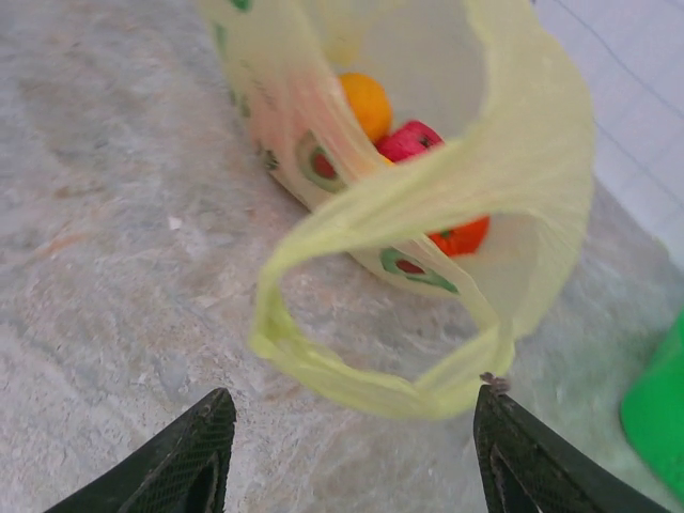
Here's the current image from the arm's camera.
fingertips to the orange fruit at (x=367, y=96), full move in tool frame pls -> right: 0.5 inches / up: 1.6 inches / forward: 12.3 inches
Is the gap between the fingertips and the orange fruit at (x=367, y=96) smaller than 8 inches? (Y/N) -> N
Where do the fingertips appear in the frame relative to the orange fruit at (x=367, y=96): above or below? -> below
